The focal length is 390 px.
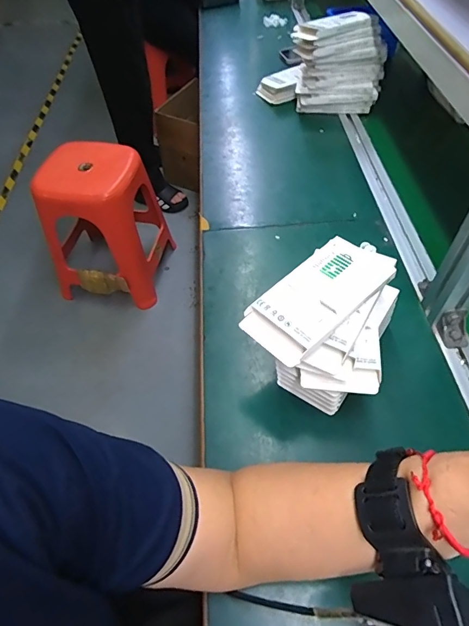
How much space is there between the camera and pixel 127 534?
23.8 centimetres

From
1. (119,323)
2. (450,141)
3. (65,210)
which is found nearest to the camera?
(450,141)

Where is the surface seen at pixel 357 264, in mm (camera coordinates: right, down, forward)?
(127, -51, 406)

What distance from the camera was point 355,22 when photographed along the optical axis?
71.9 centimetres

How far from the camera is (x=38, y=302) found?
1.435 m

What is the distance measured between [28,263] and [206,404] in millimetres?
1346

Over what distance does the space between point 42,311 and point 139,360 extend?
42.0cm

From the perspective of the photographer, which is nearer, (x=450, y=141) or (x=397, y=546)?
(x=397, y=546)

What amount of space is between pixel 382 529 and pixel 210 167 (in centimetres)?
64.2

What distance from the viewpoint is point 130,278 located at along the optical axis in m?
1.338

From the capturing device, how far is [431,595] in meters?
0.218

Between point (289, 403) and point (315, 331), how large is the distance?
127 mm

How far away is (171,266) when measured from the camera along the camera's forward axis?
5.112ft

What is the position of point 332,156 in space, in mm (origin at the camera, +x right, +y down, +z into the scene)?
(189, -303, 760)

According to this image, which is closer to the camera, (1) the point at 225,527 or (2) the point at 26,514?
(2) the point at 26,514

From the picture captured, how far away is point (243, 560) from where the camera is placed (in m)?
0.299

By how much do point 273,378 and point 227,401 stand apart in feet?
0.204

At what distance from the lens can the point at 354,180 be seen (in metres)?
0.693

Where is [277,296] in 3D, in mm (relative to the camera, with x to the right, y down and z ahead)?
(44, -17, 395)

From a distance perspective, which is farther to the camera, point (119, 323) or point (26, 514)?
point (119, 323)

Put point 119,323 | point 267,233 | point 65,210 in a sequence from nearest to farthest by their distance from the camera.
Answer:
point 267,233
point 65,210
point 119,323

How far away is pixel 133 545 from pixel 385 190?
0.651 meters

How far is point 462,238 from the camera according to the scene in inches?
16.47
